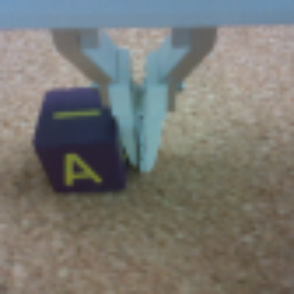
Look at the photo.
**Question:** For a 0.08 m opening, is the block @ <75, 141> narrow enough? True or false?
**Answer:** true

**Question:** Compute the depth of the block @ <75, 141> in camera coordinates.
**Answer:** Depth: 14.5 cm.

